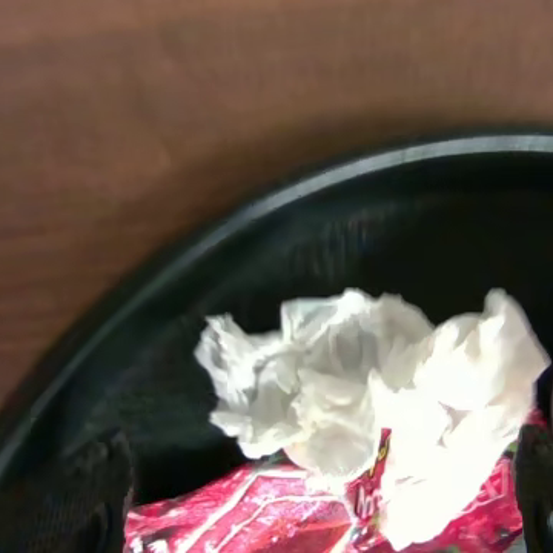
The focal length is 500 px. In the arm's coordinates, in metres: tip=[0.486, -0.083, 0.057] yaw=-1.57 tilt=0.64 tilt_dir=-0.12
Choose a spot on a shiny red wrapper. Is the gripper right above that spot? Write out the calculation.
Shiny red wrapper: pixel (249, 515)
Spot straight below the gripper: (309, 424)
Error right in the image ≈ -0.016 m
Error up in the image ≈ -0.026 m
Image right, in the arm's axes = (cos(yaw), sin(yaw)) = (cos(-1.57), sin(-1.57)) = (0.001, -1.000)
Image up, in the arm's axes = (-sin(yaw), cos(yaw)) = (1.000, 0.001)
Move = error right × image right + error up × image up = -0.016 × (0.001, -1.000) + (-0.026) × (1.000, 0.001) = (-0.026, 0.016) m
Goal = tip + move = (0.486, -0.083) + (-0.026, 0.016) = (0.460, -0.067) m
Length of the move = √((-0.026)² + 0.016²) = 0.031 m
Lined up (within 0.02 m)? 0.031 ≥ 0.02, so no
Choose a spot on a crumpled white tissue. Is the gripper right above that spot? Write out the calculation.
Crumpled white tissue: pixel (357, 383)
Spot straight below the gripper: (309, 424)
Error right in the image ≈ 0.014 m
Error up in the image ≈ 0.012 m
Image right, in the arm's axes = (cos(yaw), sin(yaw)) = (cos(-1.57), sin(-1.57)) = (0.001, -1.000)
Image up, in the arm's axes = (-sin(yaw), cos(yaw)) = (1.000, 0.001)
Move = error right × image right + error up × image up = 0.014 × (0.001, -1.000) + 0.012 × (1.000, 0.001) = (0.012, -0.014) m
Goal = tip + move = (0.486, -0.083) + (0.012, -0.014) = (0.498, -0.097) m
Length of the move = √(0.012² + (-0.014)²) = 0.018 m
Lined up (within 0.02 m)? 0.018 < 0.02, so yes
